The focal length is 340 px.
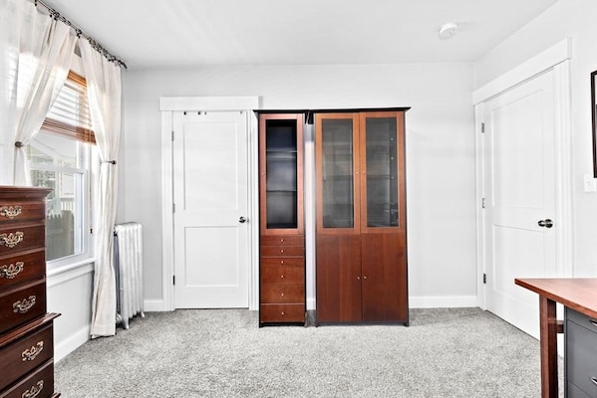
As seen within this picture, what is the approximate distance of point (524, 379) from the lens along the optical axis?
224 centimetres

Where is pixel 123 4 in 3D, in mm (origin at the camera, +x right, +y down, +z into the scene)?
(-1264, -1404, 2410)

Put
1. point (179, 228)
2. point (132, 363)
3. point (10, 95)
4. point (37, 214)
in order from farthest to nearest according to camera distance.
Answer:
point (179, 228) → point (132, 363) → point (10, 95) → point (37, 214)

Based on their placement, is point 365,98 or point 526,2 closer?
point 526,2

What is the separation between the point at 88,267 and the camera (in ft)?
9.43

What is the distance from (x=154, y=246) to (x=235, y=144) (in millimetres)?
1389

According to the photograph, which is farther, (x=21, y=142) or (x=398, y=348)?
(x=398, y=348)

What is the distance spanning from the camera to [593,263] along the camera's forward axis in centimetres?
228

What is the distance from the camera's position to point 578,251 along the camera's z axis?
241cm

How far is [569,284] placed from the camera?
1.66 meters

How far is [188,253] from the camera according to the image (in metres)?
3.63

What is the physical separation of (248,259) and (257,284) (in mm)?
281

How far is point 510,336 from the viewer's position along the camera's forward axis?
2.88m

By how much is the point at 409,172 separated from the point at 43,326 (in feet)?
10.8

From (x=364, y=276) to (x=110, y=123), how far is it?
2.74 metres

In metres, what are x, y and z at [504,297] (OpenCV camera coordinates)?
(1.94, 0.92, 3.25)

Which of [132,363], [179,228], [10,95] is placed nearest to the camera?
[10,95]

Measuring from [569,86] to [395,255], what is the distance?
183 cm

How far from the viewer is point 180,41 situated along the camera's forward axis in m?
2.99

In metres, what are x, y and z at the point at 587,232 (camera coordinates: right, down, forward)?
(1.94, 0.22, 2.33)

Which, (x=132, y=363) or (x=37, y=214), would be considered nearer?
(x=37, y=214)

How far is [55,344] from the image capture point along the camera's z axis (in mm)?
2478

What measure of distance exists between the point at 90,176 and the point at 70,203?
305mm
